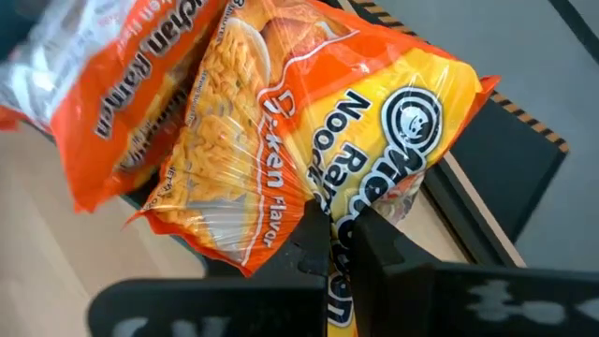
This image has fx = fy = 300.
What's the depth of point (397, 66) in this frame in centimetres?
Around 10.0 centimeters.
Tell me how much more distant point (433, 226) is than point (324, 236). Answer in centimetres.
14.5 centimeters behind.
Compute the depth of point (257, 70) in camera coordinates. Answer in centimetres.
About 11.4 centimeters.
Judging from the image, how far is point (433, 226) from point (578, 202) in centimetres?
They're about 134.0 centimeters apart.
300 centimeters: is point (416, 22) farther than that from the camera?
No.
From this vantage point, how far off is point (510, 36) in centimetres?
It's about 118.8 centimeters away.
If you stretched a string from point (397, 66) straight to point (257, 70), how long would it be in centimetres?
Roughly 5.0 centimeters in a straight line.
